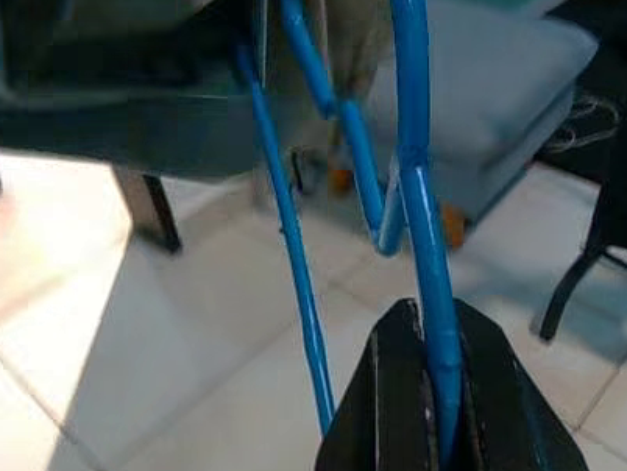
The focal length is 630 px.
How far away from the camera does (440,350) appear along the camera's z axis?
0.251ft

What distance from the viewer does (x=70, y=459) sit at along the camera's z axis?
3.295ft

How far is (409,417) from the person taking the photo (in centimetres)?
7.3

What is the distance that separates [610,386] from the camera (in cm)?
98.5

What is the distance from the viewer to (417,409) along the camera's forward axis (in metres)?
0.07

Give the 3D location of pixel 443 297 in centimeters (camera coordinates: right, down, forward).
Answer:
(1.7, 0.8, 7.9)

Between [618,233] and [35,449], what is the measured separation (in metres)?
0.94

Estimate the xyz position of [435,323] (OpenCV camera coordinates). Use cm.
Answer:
(1.5, 1.1, 7.8)

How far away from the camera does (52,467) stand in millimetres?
998

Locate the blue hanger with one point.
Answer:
(403, 105)

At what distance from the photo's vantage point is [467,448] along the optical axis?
6.9 centimetres

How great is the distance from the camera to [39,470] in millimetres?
999
